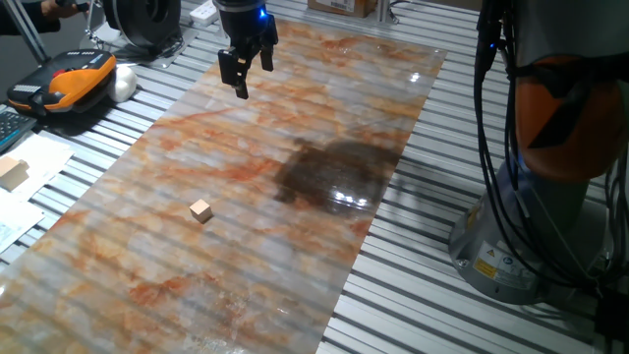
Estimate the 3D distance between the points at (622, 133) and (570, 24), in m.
0.128
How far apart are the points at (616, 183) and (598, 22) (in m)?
0.186
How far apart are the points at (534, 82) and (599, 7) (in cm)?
8.9
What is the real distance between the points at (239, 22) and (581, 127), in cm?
49.6
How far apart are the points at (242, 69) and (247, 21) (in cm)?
8.5
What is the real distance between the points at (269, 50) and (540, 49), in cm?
47.8
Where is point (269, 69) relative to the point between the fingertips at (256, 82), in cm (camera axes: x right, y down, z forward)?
2.3, -2.9, 2.2
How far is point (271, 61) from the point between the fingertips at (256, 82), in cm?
4.9
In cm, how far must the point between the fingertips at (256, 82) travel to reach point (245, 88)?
5.4
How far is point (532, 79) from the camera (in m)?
0.492
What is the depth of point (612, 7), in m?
0.432
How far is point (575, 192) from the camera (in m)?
0.520
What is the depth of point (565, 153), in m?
0.492
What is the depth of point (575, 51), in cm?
45.6
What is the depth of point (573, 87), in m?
0.466
